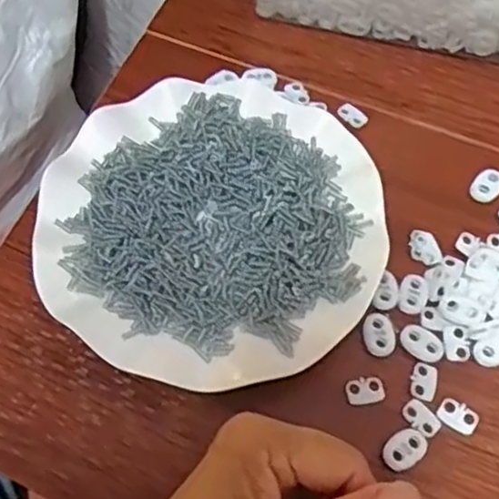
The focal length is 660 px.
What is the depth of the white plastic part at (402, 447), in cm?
31.8
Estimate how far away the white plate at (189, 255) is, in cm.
36.6
